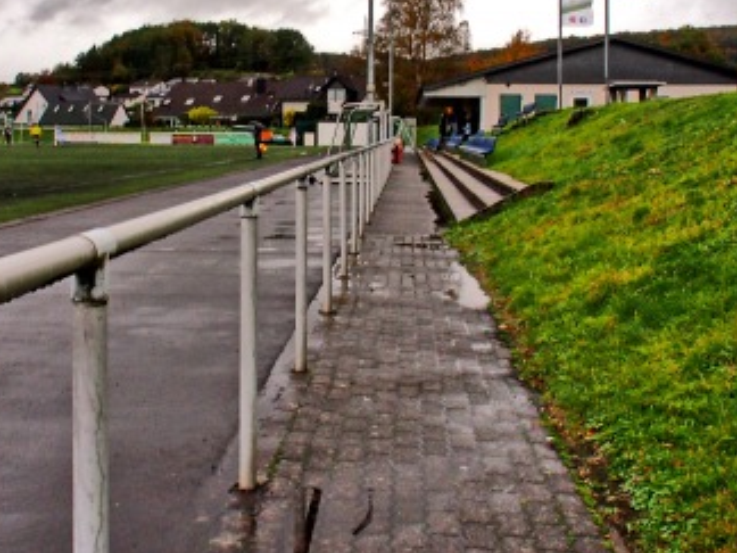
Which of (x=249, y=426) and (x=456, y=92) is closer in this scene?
(x=249, y=426)

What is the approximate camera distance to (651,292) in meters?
5.98

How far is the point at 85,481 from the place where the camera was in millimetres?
1897

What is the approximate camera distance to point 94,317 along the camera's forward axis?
1879 mm

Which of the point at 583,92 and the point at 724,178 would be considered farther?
the point at 583,92

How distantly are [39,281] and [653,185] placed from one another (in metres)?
8.62

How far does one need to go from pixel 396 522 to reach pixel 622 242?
4.78 metres

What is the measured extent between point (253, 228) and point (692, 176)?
6299 millimetres

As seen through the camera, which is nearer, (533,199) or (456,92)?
(533,199)

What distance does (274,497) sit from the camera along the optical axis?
3665 millimetres

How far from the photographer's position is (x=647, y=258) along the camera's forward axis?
6.77 metres

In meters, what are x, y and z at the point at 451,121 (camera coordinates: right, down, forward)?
(5.37, -10.00, 58.65)

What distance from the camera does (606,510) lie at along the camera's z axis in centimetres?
350

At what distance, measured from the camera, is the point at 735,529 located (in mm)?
3046

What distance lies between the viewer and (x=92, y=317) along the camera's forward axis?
6.14ft

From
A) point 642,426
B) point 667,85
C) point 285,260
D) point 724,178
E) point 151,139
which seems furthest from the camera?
point 151,139

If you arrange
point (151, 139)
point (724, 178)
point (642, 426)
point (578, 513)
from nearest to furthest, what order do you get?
point (578, 513) < point (642, 426) < point (724, 178) < point (151, 139)

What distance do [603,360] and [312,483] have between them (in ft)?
6.98

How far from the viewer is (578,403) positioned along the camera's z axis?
4.73 m

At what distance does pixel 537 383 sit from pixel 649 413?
3.67 feet

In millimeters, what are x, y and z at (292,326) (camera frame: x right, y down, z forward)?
(-552, 358, 6876)

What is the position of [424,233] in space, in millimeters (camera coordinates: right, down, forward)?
(788, -613, 12879)

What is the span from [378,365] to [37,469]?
7.12ft
